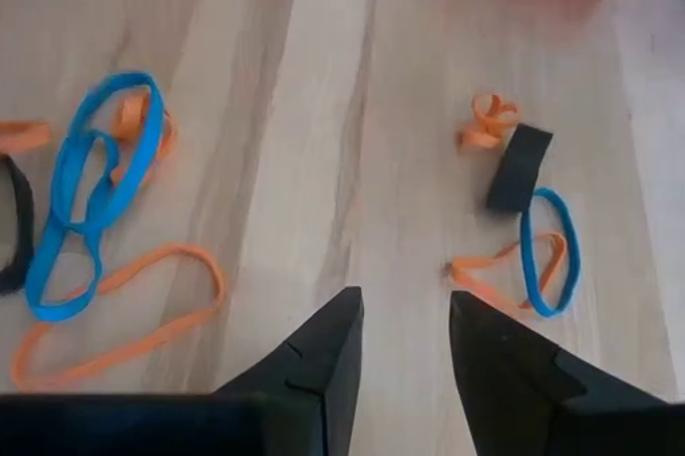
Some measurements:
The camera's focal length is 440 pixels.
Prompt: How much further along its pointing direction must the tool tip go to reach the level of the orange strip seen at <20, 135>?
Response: About 6.0 centimetres

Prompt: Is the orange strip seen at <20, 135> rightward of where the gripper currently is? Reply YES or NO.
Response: NO

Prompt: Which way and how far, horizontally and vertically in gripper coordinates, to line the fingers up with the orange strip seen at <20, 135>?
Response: Left by 13.5 centimetres; up by 3.3 centimetres

